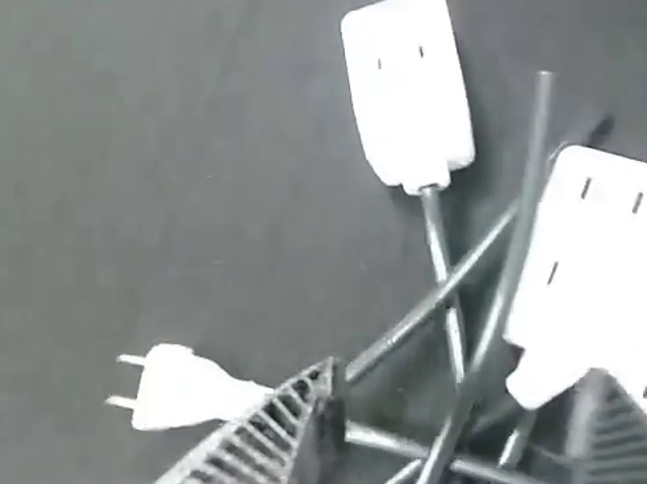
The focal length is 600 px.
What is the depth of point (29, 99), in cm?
22.1
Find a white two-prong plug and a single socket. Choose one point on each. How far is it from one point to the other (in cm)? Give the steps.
White two-prong plug: at (180, 387), depth ~ 18.0 cm
Single socket: at (406, 84), depth ~ 16.7 cm
Gap across the image ~ 10.8 cm
Depth gap = 18.0 - 16.7 = 1.3 cm
Distance = sqrt(gap across the image**2 + depth gap**2) = sqrt(10.8**2 + 1.3**2) = 10.9 cm
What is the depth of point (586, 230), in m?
0.144
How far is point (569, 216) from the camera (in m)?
0.146
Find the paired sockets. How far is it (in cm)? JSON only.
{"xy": [633, 281], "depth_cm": 13.8}
